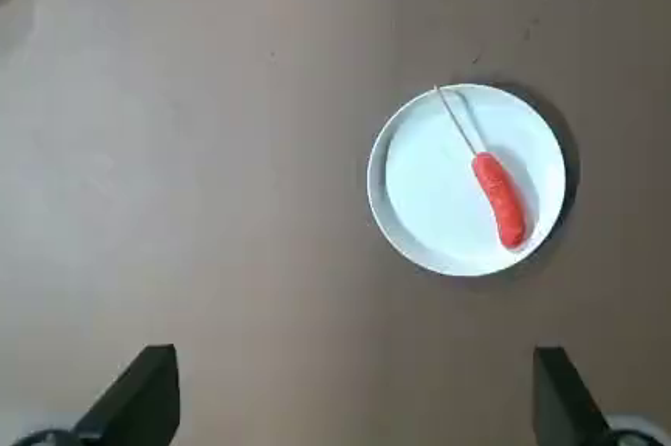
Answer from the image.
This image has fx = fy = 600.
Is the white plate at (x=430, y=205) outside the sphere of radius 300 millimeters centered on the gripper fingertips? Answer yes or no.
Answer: yes
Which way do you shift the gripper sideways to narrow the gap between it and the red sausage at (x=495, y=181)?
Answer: right
